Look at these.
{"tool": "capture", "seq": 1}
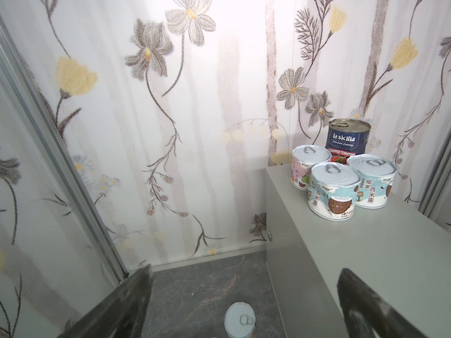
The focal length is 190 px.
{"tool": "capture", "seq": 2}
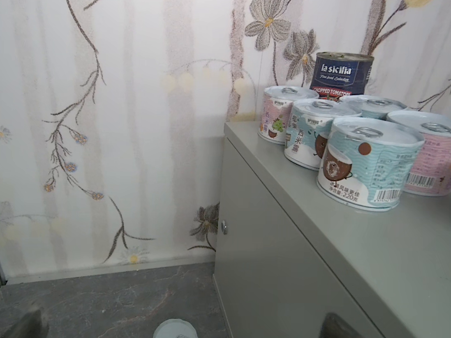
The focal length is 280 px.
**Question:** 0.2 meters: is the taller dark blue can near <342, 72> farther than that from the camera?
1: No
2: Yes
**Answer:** 2

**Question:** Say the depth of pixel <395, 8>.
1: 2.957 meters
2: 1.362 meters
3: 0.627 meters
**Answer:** 3

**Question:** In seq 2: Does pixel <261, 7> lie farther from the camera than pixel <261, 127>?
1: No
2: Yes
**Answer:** 2

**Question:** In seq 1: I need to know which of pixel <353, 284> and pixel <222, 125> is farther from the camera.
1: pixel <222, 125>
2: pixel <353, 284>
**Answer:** 1

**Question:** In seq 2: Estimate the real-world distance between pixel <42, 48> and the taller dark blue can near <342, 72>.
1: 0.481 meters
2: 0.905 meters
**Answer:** 1

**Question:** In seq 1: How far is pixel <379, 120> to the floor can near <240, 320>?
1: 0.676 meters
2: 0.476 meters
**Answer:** 1

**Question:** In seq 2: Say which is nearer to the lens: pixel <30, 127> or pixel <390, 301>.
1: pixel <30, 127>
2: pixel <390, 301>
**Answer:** 2

